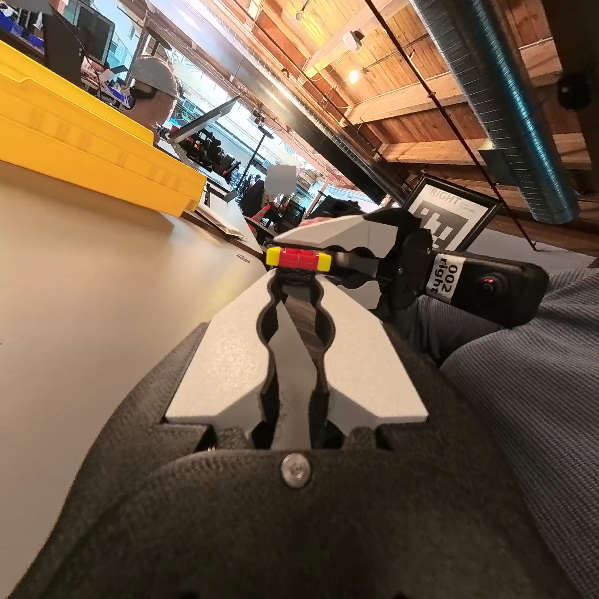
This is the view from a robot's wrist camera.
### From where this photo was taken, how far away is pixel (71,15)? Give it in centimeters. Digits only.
391

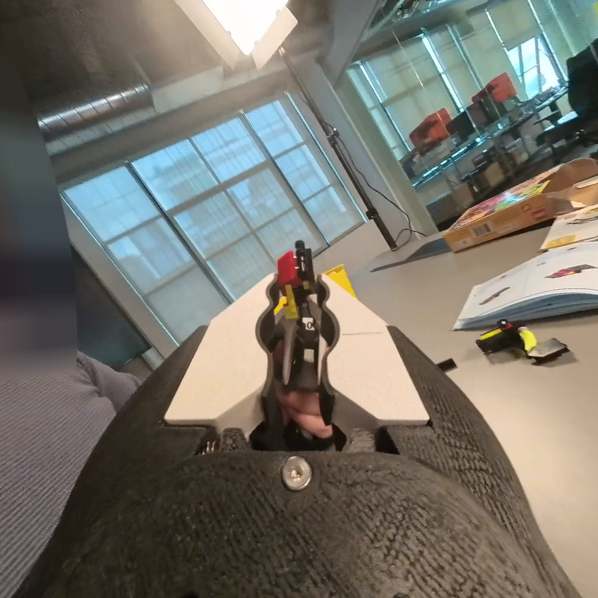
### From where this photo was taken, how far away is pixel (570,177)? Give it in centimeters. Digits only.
43

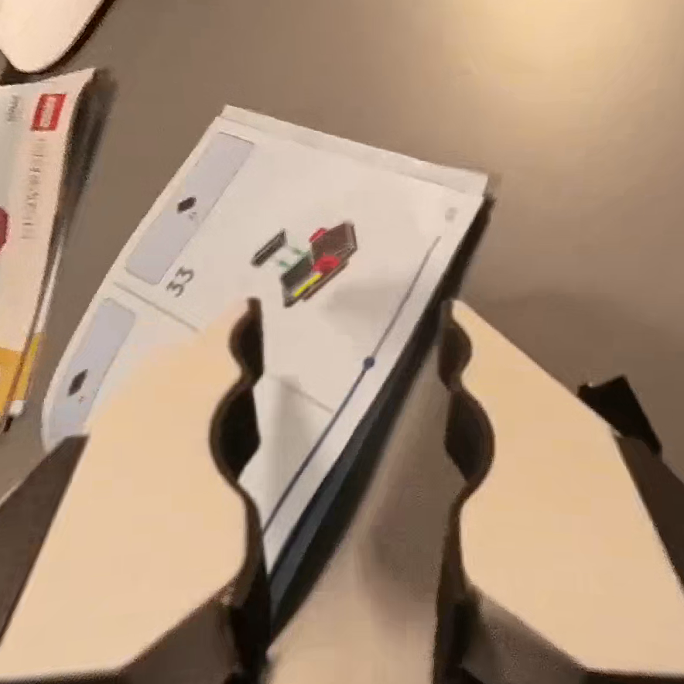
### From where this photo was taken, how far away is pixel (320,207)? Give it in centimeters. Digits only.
18

